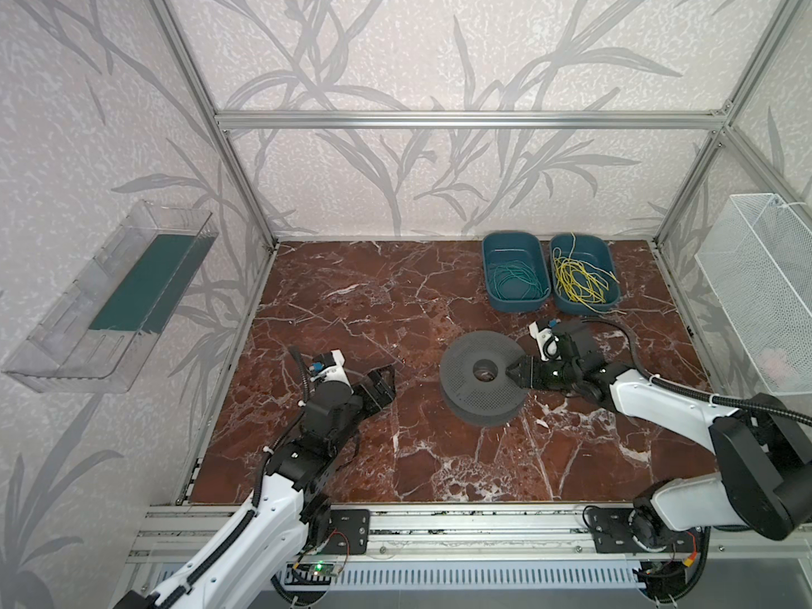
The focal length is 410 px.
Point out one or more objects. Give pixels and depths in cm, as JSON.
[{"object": "green cable", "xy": [511, 285], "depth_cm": 113.9}, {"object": "aluminium frame", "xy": [257, 207], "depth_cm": 115.7}]
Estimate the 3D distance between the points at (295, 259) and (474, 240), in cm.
52.8
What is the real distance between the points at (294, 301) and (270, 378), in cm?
22.2
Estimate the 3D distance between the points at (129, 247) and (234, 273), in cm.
38.3
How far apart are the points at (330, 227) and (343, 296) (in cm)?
25.9
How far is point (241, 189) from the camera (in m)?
1.09
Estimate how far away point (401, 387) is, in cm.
93.6
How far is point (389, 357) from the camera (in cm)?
98.9
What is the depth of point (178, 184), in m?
0.87
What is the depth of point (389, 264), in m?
1.18
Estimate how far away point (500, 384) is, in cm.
87.0
